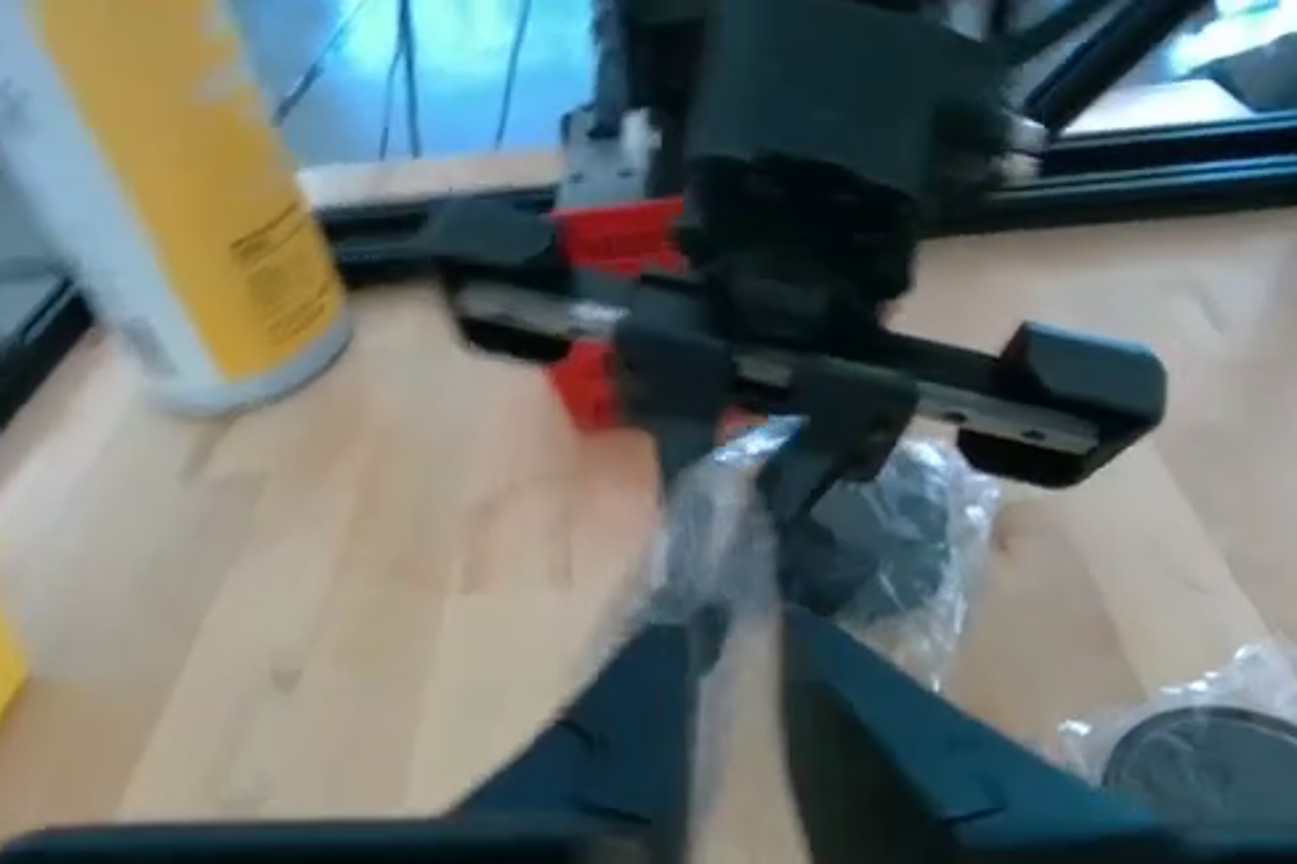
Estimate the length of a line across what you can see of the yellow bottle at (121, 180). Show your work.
Physical span ≈ 10.7 cm
Edges: (46, 227), (262, 96)
Span in the image = √((262 - 46)² + (227 - 96)²) = 253 px
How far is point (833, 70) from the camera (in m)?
0.161
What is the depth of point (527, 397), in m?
0.409
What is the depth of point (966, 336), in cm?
40.6
